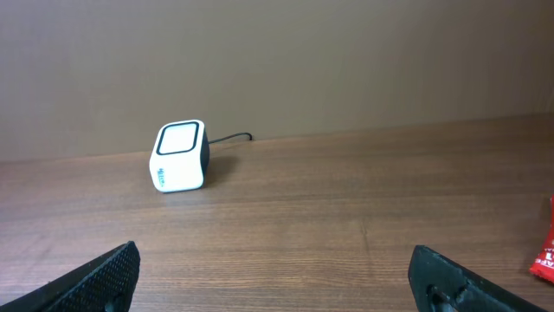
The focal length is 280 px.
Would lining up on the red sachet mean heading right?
yep
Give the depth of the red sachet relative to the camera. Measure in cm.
around 27.1 centimetres
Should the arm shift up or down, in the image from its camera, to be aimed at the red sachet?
down
